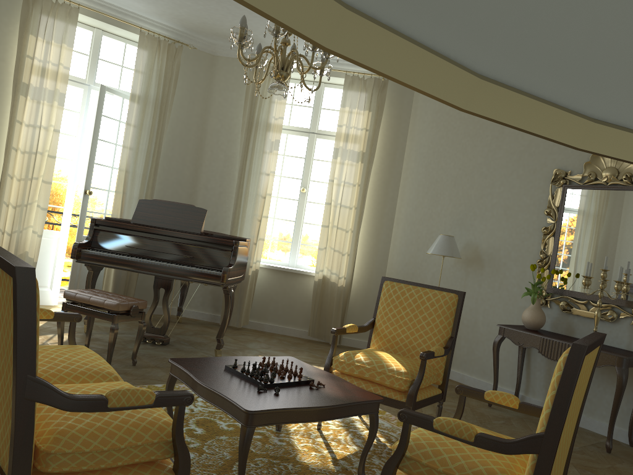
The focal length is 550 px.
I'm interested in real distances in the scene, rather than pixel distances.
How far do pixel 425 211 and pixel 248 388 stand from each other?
170 inches

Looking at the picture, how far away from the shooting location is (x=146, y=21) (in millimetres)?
6629

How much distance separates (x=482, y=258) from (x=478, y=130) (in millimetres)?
1457

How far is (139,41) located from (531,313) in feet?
17.3

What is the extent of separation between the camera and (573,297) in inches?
200

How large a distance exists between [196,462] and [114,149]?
4.83m

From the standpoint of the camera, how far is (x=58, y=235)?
6587mm

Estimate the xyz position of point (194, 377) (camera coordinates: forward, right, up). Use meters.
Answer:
(2.82, -0.63, -0.72)

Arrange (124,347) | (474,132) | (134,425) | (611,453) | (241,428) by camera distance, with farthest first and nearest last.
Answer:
(474,132) > (124,347) > (611,453) > (241,428) > (134,425)

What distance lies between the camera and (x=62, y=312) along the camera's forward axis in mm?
2895

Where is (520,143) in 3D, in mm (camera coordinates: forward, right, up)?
(5741, 2133, 981)

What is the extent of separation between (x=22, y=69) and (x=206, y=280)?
312 centimetres

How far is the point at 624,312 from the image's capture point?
4.72 m

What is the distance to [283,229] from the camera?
7.47m

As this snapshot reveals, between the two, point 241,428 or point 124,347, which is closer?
point 241,428

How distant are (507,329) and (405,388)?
6.58 ft

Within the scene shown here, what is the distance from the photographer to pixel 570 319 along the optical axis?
5111 mm

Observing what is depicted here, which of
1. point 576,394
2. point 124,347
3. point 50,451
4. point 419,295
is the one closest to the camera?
point 50,451

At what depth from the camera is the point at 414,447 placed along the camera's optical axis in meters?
2.16

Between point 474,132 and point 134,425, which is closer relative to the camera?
point 134,425

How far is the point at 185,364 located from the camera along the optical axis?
3041 millimetres

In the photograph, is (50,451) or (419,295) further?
(419,295)

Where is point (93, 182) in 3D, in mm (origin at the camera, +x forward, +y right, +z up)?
(6557, -2666, 662)
